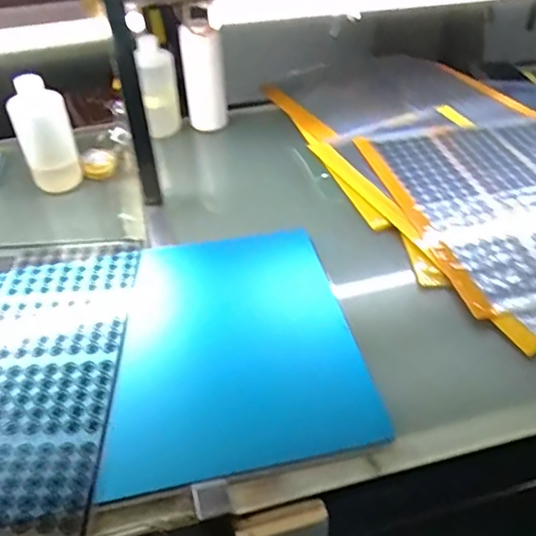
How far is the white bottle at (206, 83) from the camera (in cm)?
96.4
